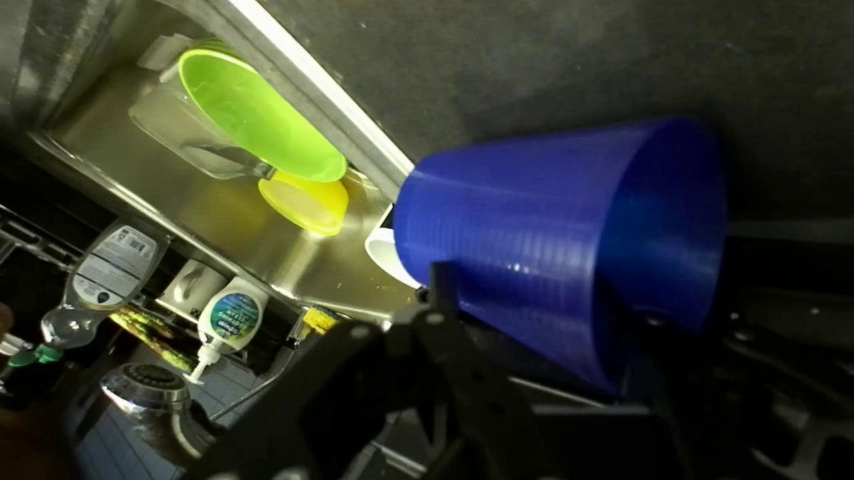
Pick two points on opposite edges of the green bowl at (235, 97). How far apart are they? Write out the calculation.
Real size ≈ 13.9 cm
Edge pixels: (187, 51), (322, 181)
Size in the image = √((322 - 187)² + (181 - 51)²) = 187 px
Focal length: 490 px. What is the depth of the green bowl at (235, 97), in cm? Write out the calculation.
Depth = focal length × real size / size in the image = 490 × 13.9 / 187 = 36.4 cm
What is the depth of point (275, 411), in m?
0.090
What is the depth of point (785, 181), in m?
0.158
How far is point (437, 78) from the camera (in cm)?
18.9
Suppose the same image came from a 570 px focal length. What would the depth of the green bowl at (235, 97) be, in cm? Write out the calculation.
Depth = focal length × real size / size in the image = 570 × 13.9 / 187 = 42.4 cm
